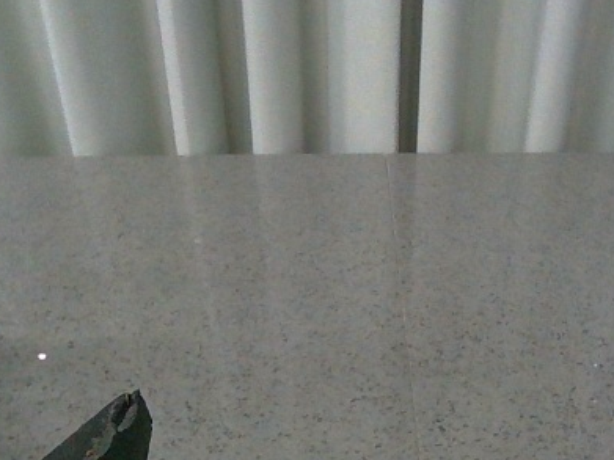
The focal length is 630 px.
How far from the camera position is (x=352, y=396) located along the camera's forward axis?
33.4 centimetres

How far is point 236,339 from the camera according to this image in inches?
15.08

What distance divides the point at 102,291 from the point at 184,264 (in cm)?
6.1

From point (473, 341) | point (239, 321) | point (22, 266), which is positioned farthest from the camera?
point (22, 266)

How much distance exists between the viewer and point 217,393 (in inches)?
13.36

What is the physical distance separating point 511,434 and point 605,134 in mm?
483

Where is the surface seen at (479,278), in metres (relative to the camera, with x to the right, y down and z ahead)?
(0.123, 0.035, 0.439)

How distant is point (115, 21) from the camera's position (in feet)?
2.158

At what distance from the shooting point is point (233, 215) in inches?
21.34

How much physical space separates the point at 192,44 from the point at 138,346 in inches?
14.71

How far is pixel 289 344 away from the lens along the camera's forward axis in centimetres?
37.6

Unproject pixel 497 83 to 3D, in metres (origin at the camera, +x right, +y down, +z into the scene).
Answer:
(0.201, -0.154, 0.663)

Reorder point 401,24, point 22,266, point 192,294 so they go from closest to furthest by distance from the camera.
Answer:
point 192,294, point 22,266, point 401,24

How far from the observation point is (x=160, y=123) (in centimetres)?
72.7

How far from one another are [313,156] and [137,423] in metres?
0.583

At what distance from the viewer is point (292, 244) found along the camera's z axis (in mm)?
494

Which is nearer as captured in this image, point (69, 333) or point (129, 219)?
point (69, 333)

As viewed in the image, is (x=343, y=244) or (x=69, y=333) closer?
(x=69, y=333)

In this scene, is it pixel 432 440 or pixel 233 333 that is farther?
pixel 233 333

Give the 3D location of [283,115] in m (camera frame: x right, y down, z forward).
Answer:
(-0.025, -0.122, 0.682)

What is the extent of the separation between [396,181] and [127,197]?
25.1 centimetres

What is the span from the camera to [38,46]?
676 millimetres

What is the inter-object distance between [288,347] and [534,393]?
0.469ft
